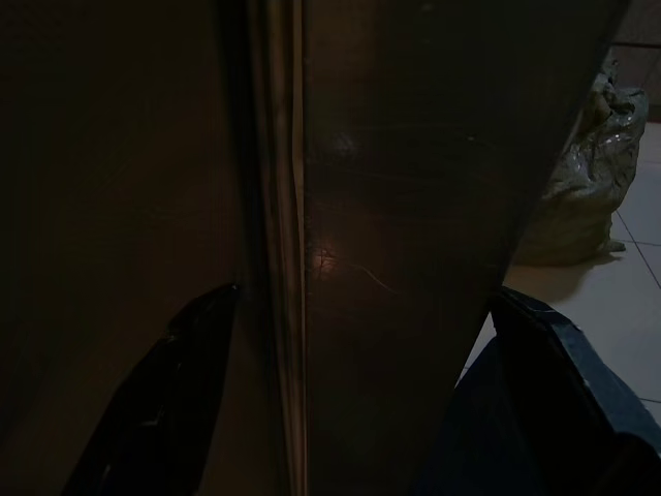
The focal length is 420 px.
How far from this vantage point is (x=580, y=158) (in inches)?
36.76

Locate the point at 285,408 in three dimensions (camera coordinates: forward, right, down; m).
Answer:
(0.153, -0.018, 0.060)

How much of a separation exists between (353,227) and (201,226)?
0.123 ft

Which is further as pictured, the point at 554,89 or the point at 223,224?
the point at 223,224

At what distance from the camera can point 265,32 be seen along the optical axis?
0.070m

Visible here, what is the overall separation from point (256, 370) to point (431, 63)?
0.110 metres

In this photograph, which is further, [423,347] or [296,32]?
[423,347]

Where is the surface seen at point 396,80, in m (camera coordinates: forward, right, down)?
(0.074, 0.011, -0.029)

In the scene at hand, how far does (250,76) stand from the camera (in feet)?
0.249

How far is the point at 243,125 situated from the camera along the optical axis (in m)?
0.083

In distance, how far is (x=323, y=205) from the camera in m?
0.091

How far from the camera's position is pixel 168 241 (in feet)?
0.348

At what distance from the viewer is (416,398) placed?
0.135m

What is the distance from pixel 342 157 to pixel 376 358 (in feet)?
0.218

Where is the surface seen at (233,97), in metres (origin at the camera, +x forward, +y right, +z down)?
(0.080, -0.019, -0.028)

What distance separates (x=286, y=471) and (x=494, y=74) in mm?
186

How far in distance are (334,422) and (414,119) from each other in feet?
0.395

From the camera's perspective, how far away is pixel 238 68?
7.6cm

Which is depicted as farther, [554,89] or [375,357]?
[375,357]

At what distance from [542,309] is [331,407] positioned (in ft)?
0.284

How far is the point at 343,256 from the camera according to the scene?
101 mm
